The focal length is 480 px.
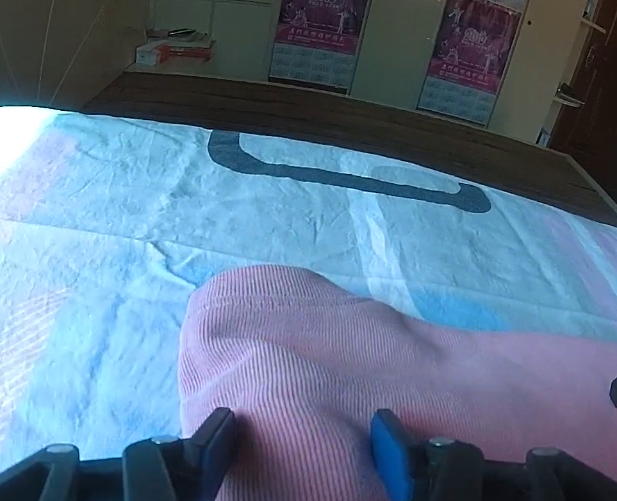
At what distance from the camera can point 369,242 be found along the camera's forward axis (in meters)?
0.32

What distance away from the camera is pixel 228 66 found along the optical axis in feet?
7.20

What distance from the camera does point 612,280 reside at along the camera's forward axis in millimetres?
357

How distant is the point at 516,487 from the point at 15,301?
0.23 meters

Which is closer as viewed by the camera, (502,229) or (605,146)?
(502,229)

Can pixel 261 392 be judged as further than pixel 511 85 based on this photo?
No

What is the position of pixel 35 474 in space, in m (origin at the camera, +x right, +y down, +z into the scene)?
(-0.056, 0.044, 0.077)

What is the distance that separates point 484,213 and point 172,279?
27.4 cm

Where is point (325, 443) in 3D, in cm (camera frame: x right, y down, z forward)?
(0.5, 5.5, 13.0)

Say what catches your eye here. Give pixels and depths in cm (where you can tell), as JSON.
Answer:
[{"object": "sheet", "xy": [350, 177], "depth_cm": 39.2}, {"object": "pink ribbed garment", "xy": [382, 388]}, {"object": "patterned bedsheet", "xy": [61, 273], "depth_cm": 23.6}]

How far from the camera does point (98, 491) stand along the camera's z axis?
0.08 meters

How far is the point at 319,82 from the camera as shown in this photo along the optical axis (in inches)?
88.79

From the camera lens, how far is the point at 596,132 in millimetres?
2847

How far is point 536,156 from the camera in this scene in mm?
1766

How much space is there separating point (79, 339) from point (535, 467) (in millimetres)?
198

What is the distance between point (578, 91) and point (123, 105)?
9.008ft

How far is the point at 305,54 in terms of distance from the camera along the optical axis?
2171 millimetres
